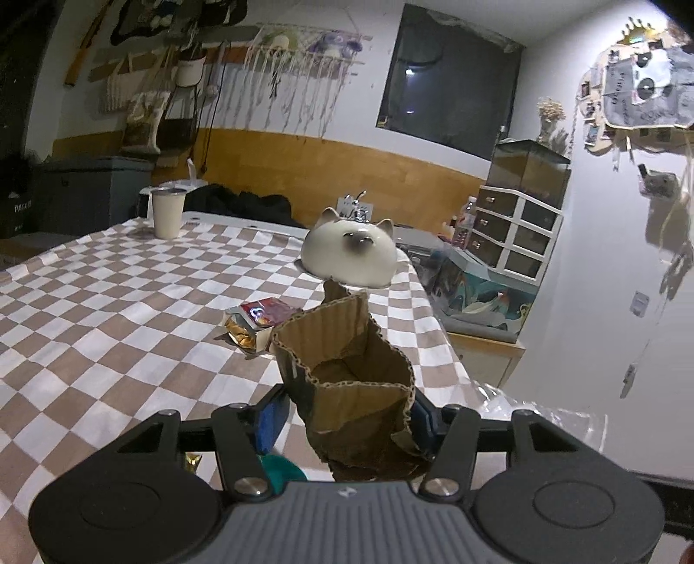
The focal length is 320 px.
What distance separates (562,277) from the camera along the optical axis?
940 mm

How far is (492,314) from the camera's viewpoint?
3.665 ft

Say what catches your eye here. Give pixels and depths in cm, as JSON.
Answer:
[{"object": "checked table", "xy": [109, 304], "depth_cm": 33.2}, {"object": "snack wrapper", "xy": [256, 323], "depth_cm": 32.2}, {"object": "cat-shaped bowl", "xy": [349, 254], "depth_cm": 55.0}, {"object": "cup", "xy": [167, 213], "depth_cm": 59.2}]

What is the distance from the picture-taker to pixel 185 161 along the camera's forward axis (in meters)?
1.382

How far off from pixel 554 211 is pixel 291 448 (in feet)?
3.803

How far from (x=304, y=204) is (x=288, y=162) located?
0.732 ft

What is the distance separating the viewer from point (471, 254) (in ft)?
3.876

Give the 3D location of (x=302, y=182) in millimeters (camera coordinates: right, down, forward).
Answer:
(-214, -645, 1457)

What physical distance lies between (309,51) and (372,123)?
1.623 feet

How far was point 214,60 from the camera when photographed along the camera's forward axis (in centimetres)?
116.8

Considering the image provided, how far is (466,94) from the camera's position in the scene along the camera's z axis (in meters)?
1.316

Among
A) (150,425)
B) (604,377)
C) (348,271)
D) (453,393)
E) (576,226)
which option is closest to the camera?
(150,425)

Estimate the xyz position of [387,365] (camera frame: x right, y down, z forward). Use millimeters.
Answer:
(18, 22, 144)

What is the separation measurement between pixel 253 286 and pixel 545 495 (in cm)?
46.6

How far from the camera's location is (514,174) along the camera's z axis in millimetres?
971

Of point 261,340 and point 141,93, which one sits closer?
point 261,340

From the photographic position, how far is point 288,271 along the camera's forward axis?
0.562m

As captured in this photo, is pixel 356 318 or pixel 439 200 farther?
pixel 439 200
